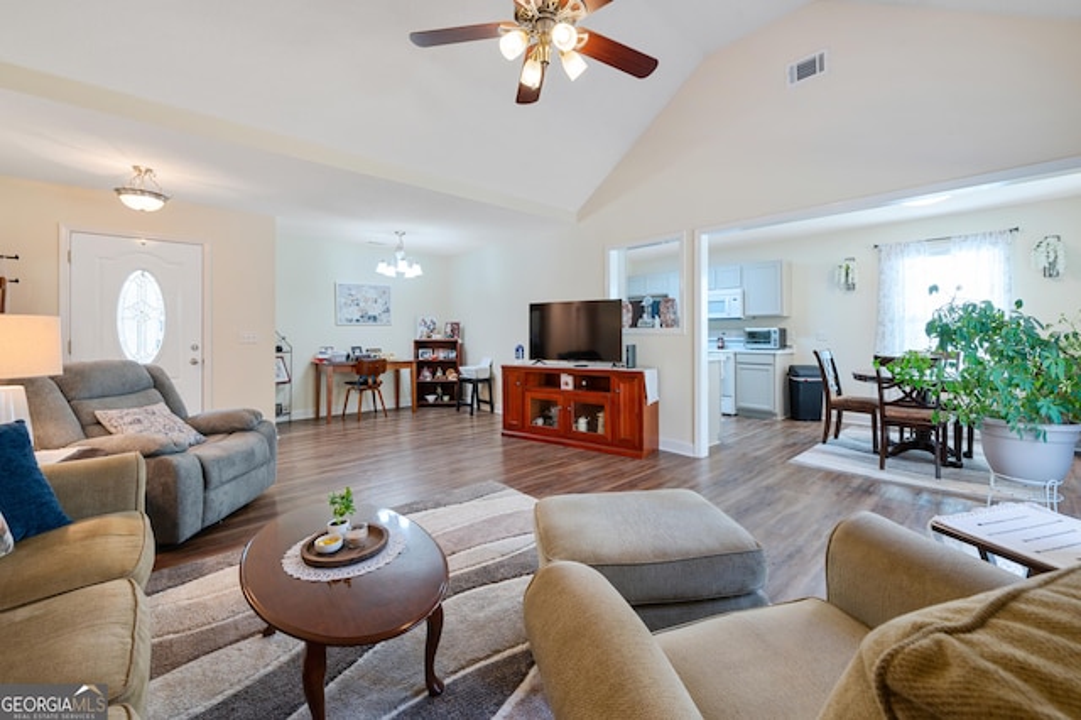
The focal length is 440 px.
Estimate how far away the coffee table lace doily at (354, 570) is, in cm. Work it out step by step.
Edge pixels: (281, 561), (403, 549)
Real span: about 38.7 cm
Span in pixels = sqrt((403 - 281)^2 + (561 - 549)^2) = 123 px
Depth = focal length * real span / span in pixels = 440 * 38.7 / 123 = 138.4 cm
